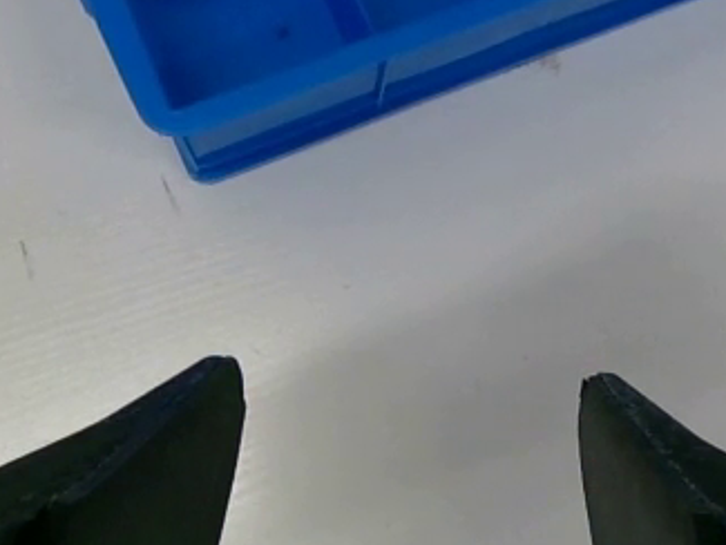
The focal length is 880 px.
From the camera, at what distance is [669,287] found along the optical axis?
0.392 m

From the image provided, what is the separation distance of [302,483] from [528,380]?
0.107 meters

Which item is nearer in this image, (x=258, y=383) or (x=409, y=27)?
(x=409, y=27)

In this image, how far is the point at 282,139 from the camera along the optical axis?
0.382m

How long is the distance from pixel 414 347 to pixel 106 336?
0.130 meters

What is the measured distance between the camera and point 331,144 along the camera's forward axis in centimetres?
39.4

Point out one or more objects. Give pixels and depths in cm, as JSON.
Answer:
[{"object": "blue tray", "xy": [284, 77], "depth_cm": 31.0}]

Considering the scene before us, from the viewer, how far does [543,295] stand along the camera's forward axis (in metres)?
0.388

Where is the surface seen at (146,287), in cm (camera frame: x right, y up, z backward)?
(-9.1, -0.6, -38.0)

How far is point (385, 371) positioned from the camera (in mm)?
379

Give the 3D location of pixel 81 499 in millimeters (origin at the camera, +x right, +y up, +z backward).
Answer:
(-28, -22, -89)

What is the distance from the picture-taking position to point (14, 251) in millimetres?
379

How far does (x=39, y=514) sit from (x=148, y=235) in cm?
30.8

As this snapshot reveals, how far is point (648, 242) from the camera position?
1.295 ft

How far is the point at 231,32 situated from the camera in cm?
39.5

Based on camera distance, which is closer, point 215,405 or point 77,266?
point 215,405

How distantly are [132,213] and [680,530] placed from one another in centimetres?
33.3

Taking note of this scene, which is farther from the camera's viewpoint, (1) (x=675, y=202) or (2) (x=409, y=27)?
(1) (x=675, y=202)
